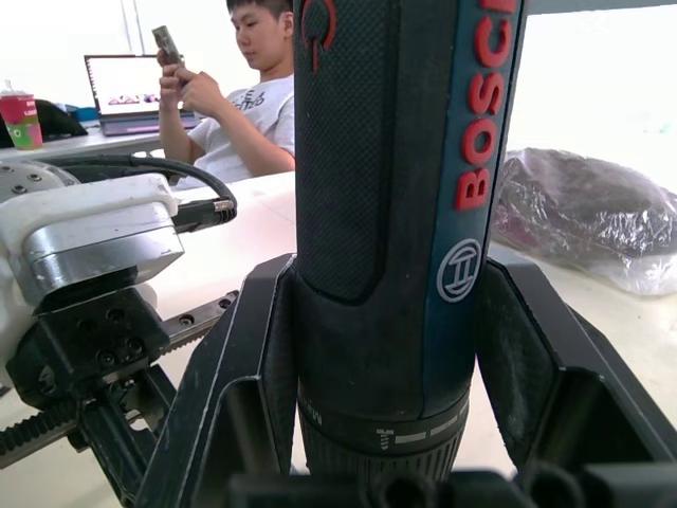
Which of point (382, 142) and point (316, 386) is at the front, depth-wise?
point (382, 142)
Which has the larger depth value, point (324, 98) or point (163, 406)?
point (163, 406)
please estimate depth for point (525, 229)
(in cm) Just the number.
45.2
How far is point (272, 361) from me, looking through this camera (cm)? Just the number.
6.5
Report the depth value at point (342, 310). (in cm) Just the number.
7.2
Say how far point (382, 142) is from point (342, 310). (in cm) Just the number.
2.9
